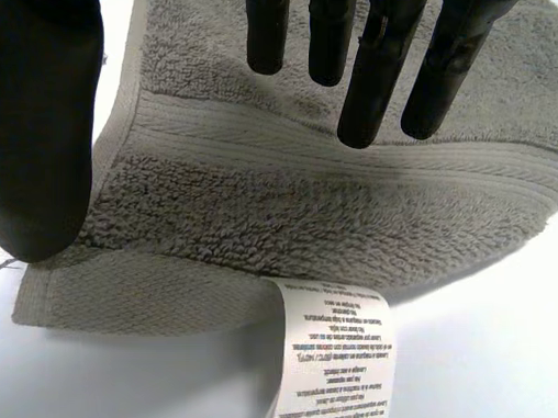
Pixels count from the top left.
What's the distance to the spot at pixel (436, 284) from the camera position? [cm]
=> About 17.9 cm
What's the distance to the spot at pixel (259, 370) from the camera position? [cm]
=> About 14.0 cm
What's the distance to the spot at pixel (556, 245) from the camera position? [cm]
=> About 21.4 cm
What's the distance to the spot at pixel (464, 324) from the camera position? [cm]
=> About 17.3 cm
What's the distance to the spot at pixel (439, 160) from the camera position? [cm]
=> About 20.1 cm
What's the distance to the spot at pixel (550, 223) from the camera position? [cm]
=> About 22.1 cm
